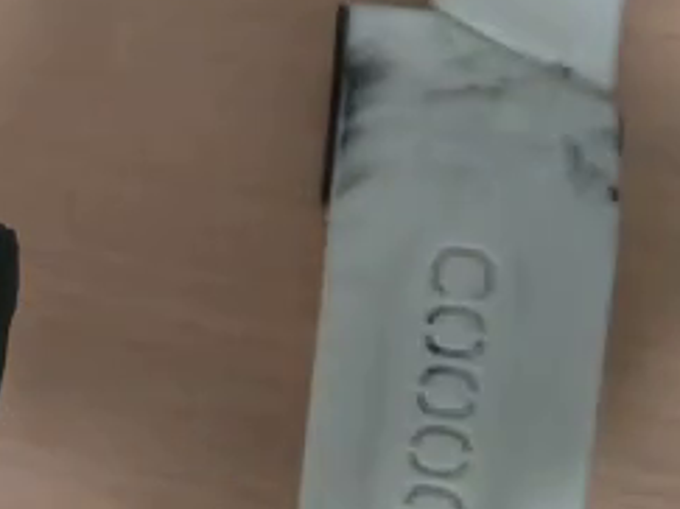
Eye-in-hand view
Could you estimate how far the blade at (460, 474) is from the camera?
(1) 102 mm (2) 148 mm
2
Estimate how far from the lens the spot at (18, 76) is.
(1) 164 mm (2) 274 mm
1
depth from camera for the spot at (367, 177)
(1) 153 mm (2) 309 mm (3) 76 mm (4) 38 mm
1
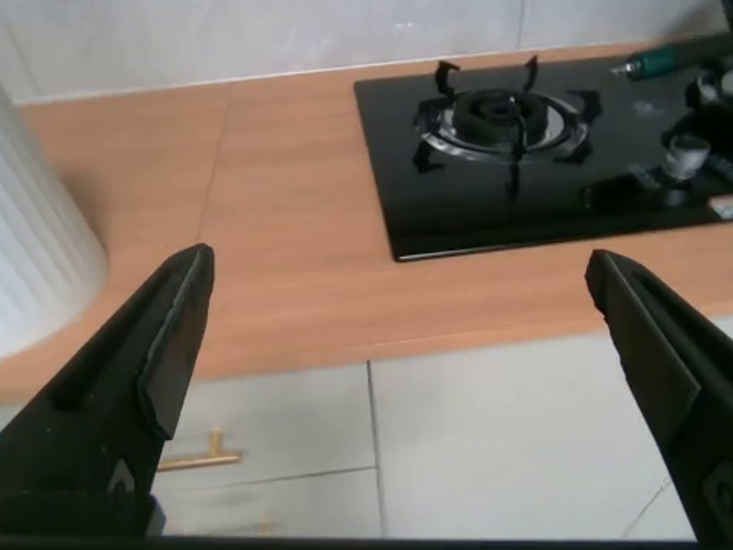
Could you estimate how far the spot at (180, 512) is from the camera?
(1) 312 mm (2) 648 mm
2
Estimate how far from the lens the hob at (570, 145) is.
(1) 600 mm (2) 1021 mm
1
depth from camera for the spot at (309, 130)
(1) 5503 mm (2) 2713 mm (3) 1338 mm (4) 660 mm
4
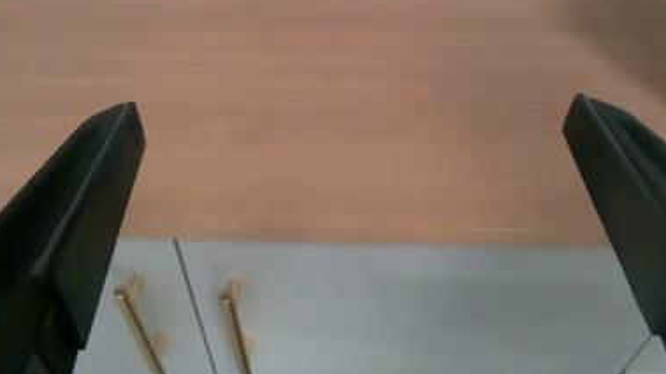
Could you estimate how far the spot at (334, 139) is from the camera?
(1) 213 mm (2) 104 mm (3) 437 mm (4) 896 mm
3
Estimate how far from the lens the spot at (92, 50) is.
(1) 1084 mm (2) 516 mm
2
depth from camera for the spot at (563, 14)
(1) 572 mm (2) 351 mm
1
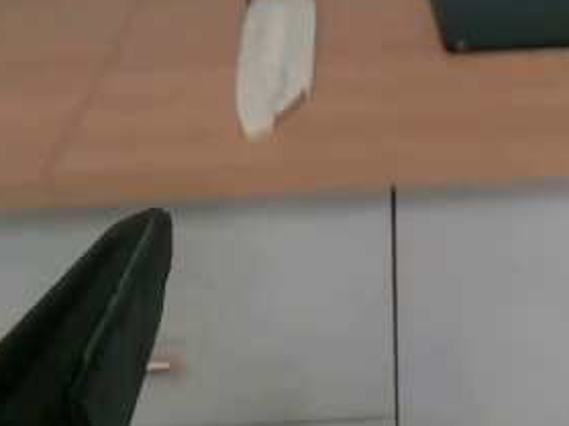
Could you estimate how far the spot at (207, 274) is from the camera?
(1) 403 mm (2) 231 mm
1
Estimate how far from the lens the spot at (9, 109) is.
(1) 360 mm (2) 100 mm (3) 153 mm (4) 235 mm
1
depth from camera for the spot at (3, 143)
(1) 183 mm (2) 340 mm (3) 99 mm (4) 628 mm
2
